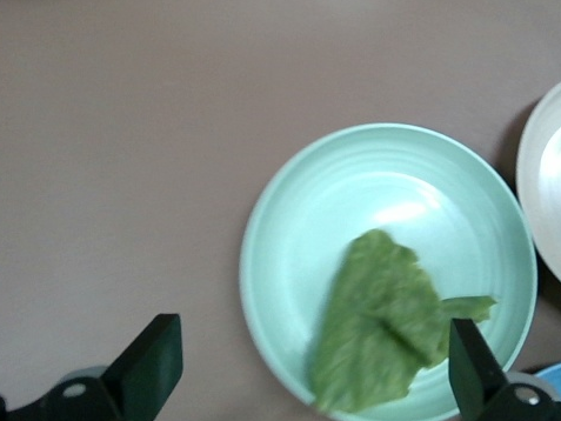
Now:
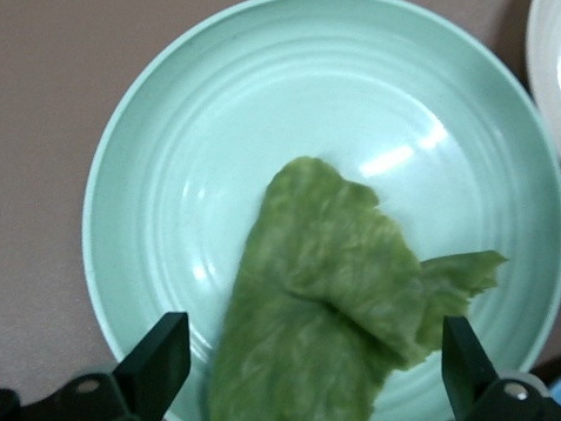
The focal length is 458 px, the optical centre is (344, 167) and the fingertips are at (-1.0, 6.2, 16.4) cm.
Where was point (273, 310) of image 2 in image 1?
[352, 324]
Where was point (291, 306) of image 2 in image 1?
[363, 322]
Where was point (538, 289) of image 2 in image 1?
[515, 322]
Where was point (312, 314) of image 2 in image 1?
[375, 328]
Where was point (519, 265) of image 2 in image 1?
[504, 305]
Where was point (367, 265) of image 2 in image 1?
[410, 299]
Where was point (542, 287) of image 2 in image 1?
[518, 321]
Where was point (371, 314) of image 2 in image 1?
[410, 331]
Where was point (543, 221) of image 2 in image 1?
[521, 279]
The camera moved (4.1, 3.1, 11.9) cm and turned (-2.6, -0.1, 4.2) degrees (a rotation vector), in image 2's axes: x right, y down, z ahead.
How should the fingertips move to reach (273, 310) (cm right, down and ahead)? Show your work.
In image 1: (352, 324)
Lens distortion: small
Corrected for the turn = (352, 324) rotated by (2.6, 0.1, -4.2) degrees = (363, 300)
Parallax in x = 363 - 273 = 90 px
Pixels from centre = 363 - 344 = 19 px
Depth = (focal length * move right - pixels from centre * move ahead) / parallax = (458 * 4.1 - 19 * 11.9) / 90 = (1877.8 - 226.1) / 90 = 1651.7 / 90 = 18.4 cm
Right of the camera = (x - centre x) * depth / focal length = (273 - 344) * 18.4 / 458 = -2.9 cm
Down from the camera = (y - centre y) * depth / focal length = (310 - 167) * 18.4 / 458 = 5.7 cm
From the fingertips = (right, down, depth) - fingertips = (-2.9, 5.7, 18.4) - (-1.0, 6.2, 16.4) = (-1.9, -0.5, 2.0) cm
Between the fingers? no
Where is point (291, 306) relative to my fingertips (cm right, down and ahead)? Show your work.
In image 1: (363, 322)
Lens distortion: small
Corrected for the turn = (363, 322) rotated by (2.6, 0.1, -4.2) degrees = (374, 297)
Parallax in x = 374 - 291 = 83 px
Pixels from centre = 374 - 344 = 30 px
Depth = (focal length * move right - pixels from centre * move ahead) / parallax = (458 * 4.1 - 30 * 11.9) / 83 = (1877.8 - 357) / 83 = 1520.8 / 83 = 18.3 cm
Right of the camera = (x - centre x) * depth / focal length = (291 - 344) * 18.3 / 458 = -2.1 cm
Down from the camera = (y - centre y) * depth / focal length = (306 - 167) * 18.3 / 458 = 5.6 cm
From the fingertips = (right, down, depth) - fingertips = (-2.1, 5.6, 18.3) - (-1.0, 6.2, 16.4) = (-1.1, -0.6, 1.9) cm
Between the fingers? no
